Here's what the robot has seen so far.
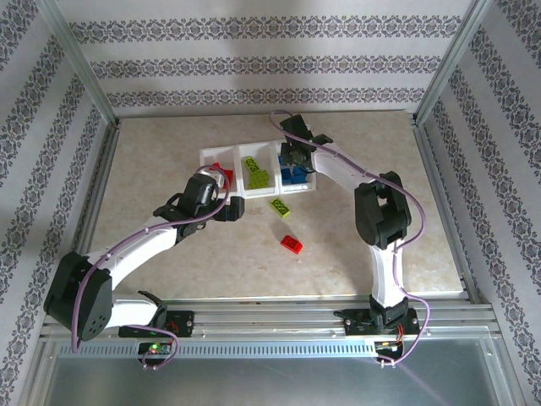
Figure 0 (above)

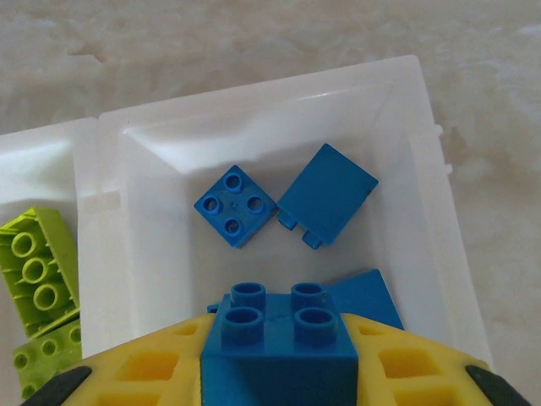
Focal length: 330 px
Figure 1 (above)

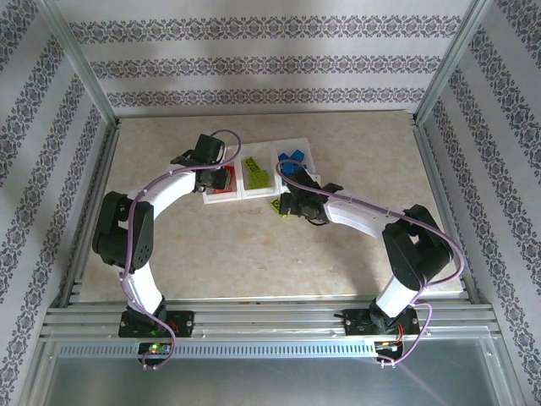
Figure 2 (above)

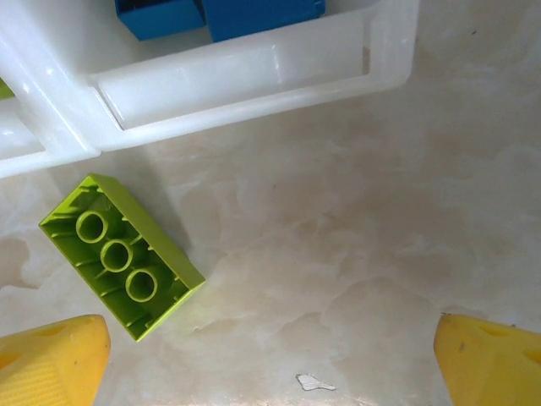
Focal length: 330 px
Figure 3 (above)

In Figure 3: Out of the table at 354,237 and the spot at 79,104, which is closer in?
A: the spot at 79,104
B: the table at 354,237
A
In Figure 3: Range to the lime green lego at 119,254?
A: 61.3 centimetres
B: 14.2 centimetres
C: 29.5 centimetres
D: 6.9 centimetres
B
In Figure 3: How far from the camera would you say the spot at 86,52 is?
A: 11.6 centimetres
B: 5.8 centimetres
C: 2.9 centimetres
A
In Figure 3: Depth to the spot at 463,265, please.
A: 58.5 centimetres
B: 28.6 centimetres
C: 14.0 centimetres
C
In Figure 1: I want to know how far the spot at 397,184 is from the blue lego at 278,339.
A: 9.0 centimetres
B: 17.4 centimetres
A
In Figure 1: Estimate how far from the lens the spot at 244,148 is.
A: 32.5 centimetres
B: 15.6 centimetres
B
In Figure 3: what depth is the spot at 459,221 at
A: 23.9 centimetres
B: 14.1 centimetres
B
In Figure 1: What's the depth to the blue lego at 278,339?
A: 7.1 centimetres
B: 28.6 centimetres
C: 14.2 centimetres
A
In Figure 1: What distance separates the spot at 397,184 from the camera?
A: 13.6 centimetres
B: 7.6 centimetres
A
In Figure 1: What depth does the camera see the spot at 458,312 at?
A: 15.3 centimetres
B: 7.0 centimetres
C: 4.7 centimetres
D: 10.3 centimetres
D
